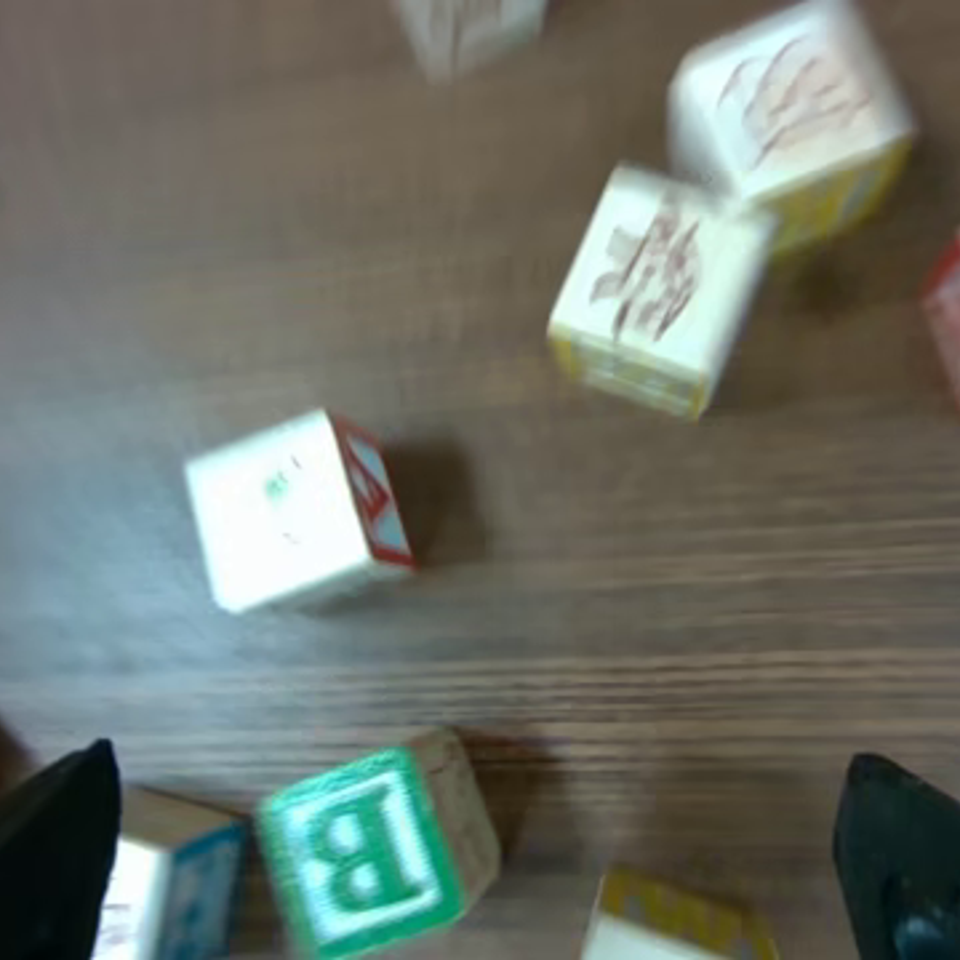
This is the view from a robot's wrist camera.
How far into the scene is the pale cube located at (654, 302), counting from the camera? 15.0 centimetres.
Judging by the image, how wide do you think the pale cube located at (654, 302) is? 3.1 centimetres.
